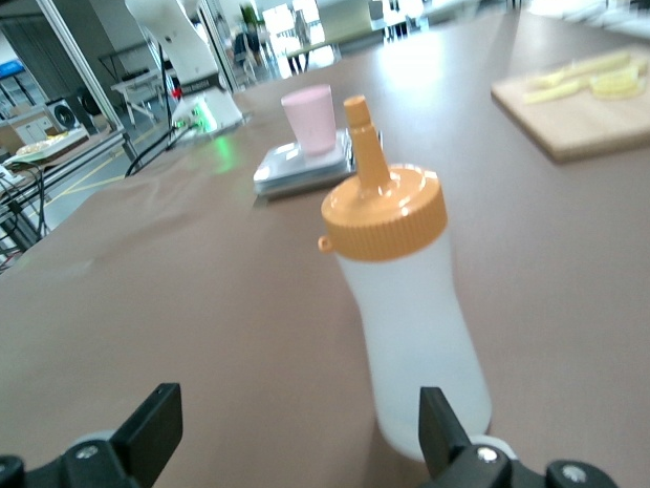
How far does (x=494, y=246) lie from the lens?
1.224 feet

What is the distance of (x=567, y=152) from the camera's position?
0.461 m

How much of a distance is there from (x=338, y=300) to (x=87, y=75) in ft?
6.598

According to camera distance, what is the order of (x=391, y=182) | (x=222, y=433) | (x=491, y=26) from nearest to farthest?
(x=391, y=182), (x=222, y=433), (x=491, y=26)

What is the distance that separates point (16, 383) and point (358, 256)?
16.83 inches

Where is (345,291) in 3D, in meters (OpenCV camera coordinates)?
(0.019, 0.044, 0.379)

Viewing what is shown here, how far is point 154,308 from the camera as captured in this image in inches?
17.95

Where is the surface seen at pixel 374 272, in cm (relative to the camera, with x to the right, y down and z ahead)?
(2.1, 1.2, 17.0)

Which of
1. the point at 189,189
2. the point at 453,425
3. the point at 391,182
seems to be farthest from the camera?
the point at 189,189

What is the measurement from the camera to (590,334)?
26.3cm

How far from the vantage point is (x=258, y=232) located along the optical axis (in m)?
0.539

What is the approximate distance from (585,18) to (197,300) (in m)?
1.190

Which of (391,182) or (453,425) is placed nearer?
(453,425)

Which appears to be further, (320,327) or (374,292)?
(320,327)

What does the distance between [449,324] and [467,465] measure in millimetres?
84

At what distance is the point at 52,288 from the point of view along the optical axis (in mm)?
581

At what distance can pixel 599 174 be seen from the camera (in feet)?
1.381

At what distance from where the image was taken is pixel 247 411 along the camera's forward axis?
0.293 metres

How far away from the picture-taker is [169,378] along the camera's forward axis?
34.9 cm

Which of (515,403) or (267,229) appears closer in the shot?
(515,403)

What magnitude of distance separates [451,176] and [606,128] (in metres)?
0.182

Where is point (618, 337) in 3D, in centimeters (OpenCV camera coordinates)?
(18.8, 6.0, 25.5)

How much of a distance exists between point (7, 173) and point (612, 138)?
1.823 m
